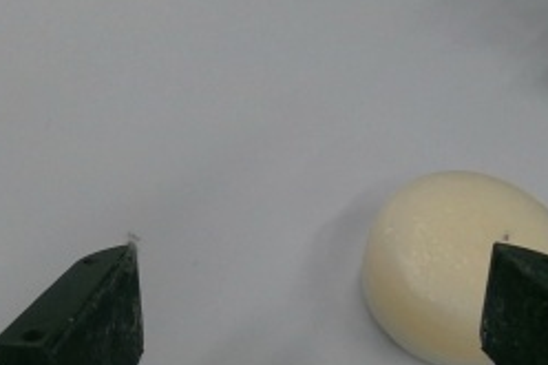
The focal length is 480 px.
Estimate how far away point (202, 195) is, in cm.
20.5
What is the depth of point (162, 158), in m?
0.217
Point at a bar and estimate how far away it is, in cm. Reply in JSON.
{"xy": [462, 266], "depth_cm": 14.4}
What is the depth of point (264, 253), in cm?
18.8
